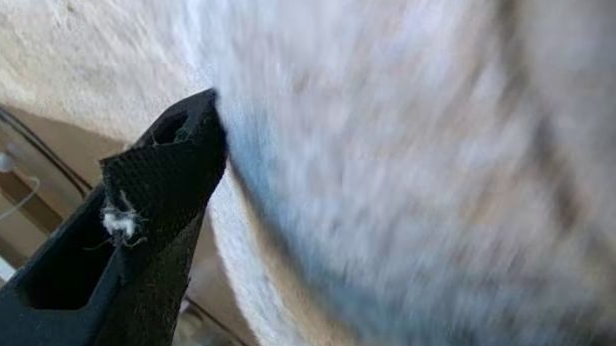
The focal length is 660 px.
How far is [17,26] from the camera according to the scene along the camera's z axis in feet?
1.561

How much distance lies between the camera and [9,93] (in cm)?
79.8

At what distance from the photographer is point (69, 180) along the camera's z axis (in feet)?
3.866

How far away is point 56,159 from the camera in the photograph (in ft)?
3.577

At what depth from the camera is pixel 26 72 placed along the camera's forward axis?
1.923 feet
